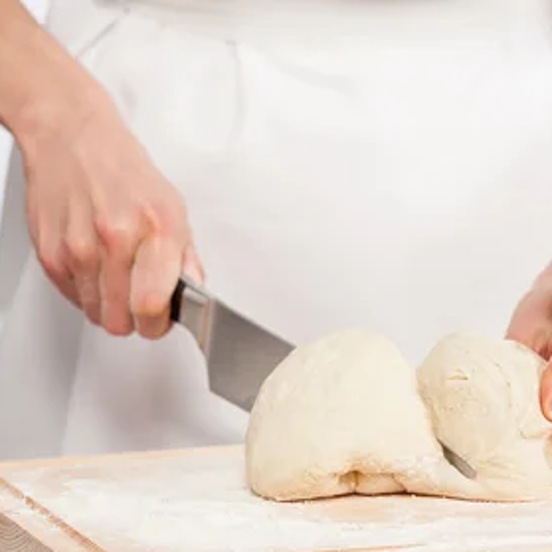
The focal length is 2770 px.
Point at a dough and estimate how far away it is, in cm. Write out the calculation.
Pixel: (400, 422)
Opposite edges: (250, 422), (551, 426)
Size in the image = sqrt((551 - 250)^2 + (426 - 422)^2) = 301 px
Actual size: about 18.0 cm
Distance from the camera = focal length * actual size / size in the image = 2770 * 18.0 / 301 = 165.6 cm
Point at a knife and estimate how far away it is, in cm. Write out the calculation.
Pixel: (240, 349)
Opposite edges: (173, 309), (473, 475)
Size in the image = sqrt((473 - 173)^2 + (475 - 309)^2) = 343 px
Actual size: about 21.9 cm
Distance from the camera = focal length * actual size / size in the image = 2770 * 21.9 / 343 = 176.9 cm
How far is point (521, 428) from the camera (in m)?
1.660
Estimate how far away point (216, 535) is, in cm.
154.1
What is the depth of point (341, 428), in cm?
163.8
